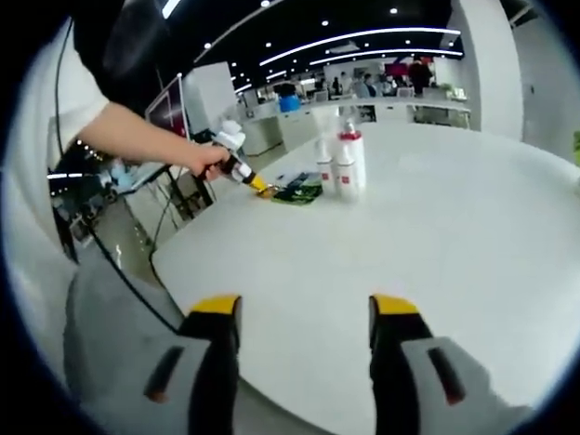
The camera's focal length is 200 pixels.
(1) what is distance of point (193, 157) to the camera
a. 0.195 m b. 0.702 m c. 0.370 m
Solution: c.
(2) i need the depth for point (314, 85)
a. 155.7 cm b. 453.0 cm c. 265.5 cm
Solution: b.
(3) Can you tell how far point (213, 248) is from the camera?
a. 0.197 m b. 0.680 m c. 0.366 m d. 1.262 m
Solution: c.
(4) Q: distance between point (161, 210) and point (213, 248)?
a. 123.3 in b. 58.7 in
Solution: b.
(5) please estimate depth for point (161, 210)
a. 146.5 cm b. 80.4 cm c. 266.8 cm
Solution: a.
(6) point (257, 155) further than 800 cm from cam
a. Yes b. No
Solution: b.
